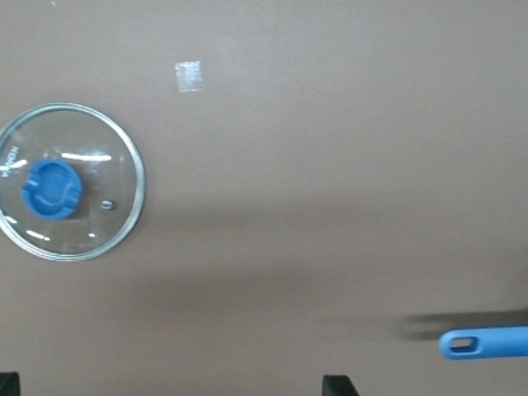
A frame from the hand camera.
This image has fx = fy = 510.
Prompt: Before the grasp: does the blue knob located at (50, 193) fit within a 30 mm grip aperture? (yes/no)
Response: No.

